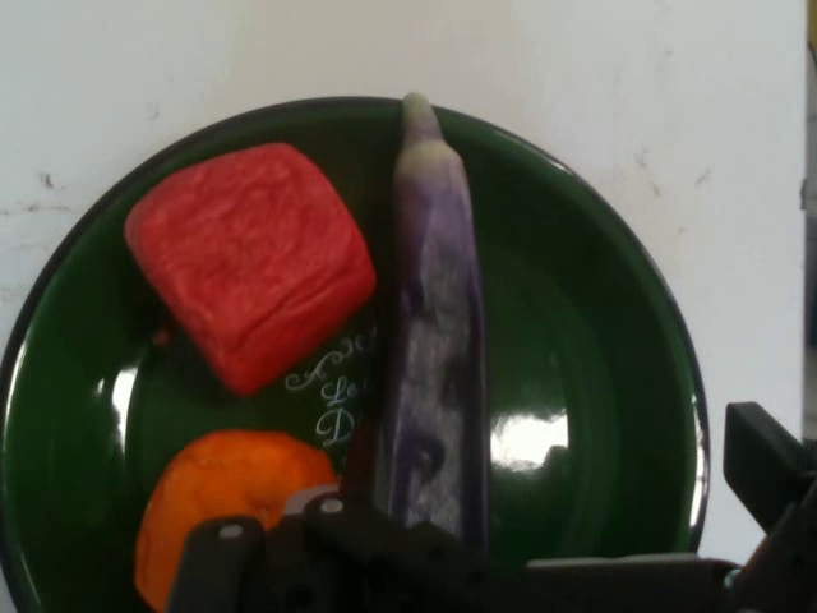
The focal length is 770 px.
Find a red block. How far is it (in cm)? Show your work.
Position in the image: (245, 239)
Edges: (191, 166), (321, 343)
Size in pixels = √((321 − 191)² + (343 − 166)²) = 220 px
Real size ≈ 6.5 cm
Depth = focal length × real size ÷ size in pixels = 770 × 6.5 ÷ 220 = 22.8 cm
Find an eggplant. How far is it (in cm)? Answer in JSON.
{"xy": [432, 462], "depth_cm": 23.1}
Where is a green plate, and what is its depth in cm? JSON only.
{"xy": [600, 450], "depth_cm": 26.4}
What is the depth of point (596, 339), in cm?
26.8
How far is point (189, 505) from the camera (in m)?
0.21
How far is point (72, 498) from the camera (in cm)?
24.2
